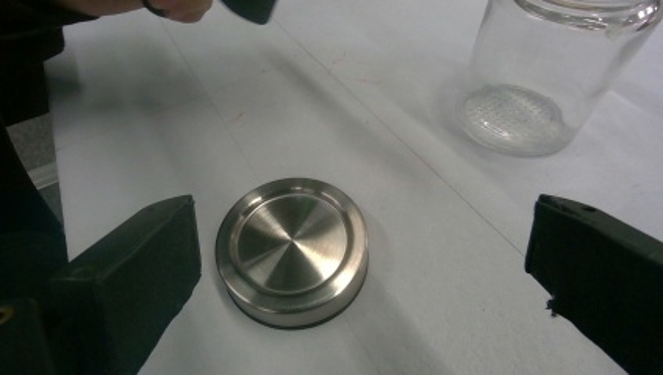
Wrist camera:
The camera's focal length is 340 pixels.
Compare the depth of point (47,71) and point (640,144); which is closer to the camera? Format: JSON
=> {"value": "point (640,144)"}
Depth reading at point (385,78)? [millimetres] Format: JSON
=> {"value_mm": 263}
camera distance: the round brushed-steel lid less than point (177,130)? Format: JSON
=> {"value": true}
